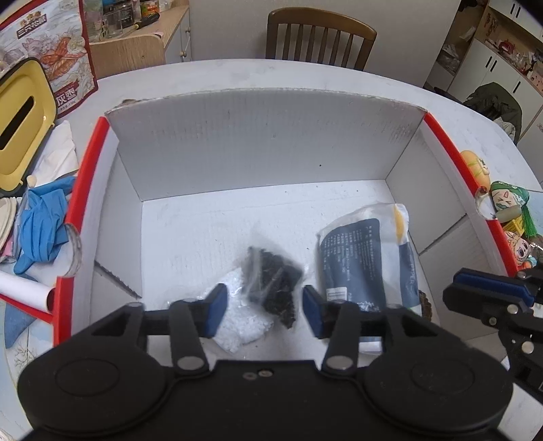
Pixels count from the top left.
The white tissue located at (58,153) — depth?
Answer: 24.5 cm.
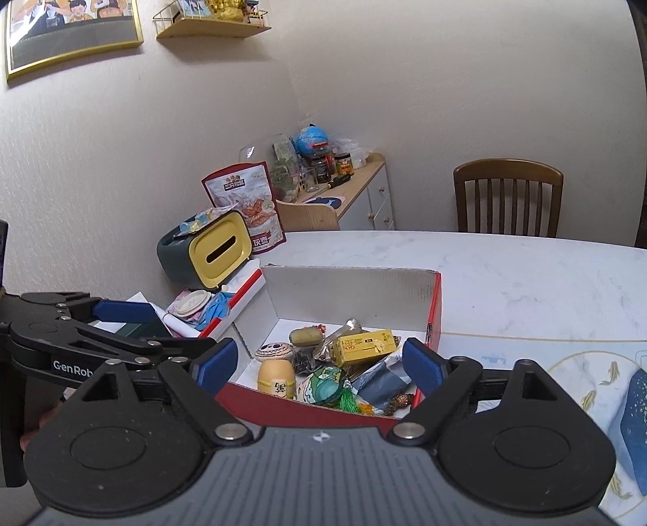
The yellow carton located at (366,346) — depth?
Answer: 34.4 cm.
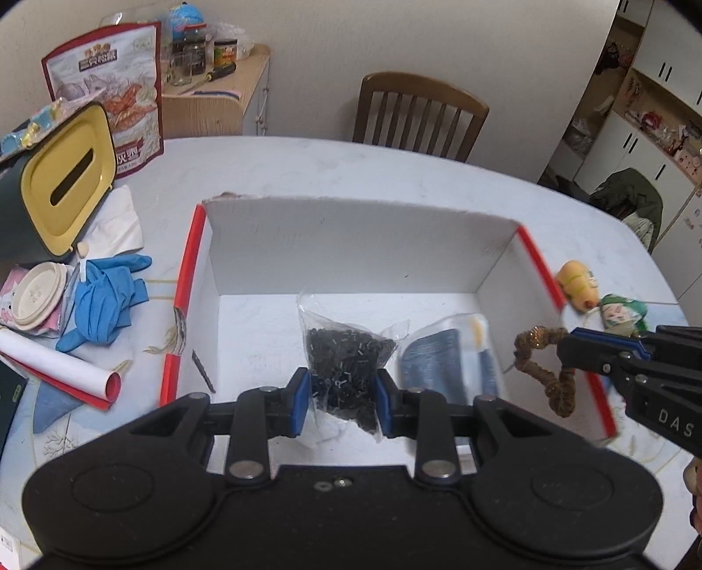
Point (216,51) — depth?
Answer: 61.7 cm.
